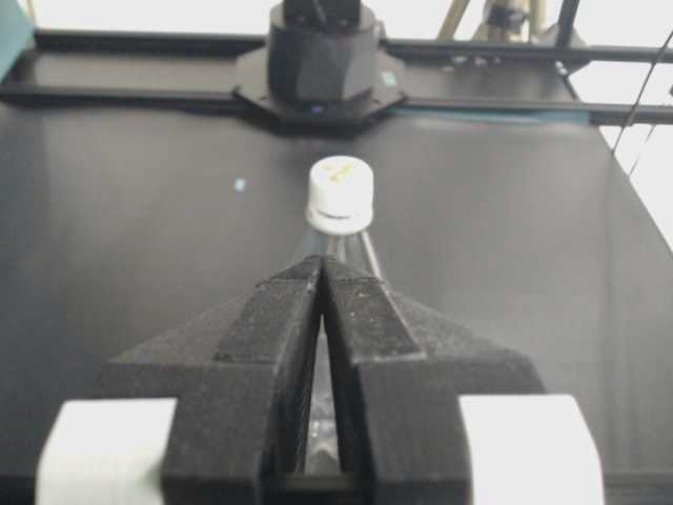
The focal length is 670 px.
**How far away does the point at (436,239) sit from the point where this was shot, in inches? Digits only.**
22

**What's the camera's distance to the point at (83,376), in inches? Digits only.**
17

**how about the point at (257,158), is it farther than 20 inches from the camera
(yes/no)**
yes

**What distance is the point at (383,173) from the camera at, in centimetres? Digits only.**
64

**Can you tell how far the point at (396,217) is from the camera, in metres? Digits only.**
0.59

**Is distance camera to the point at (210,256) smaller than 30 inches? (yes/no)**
yes

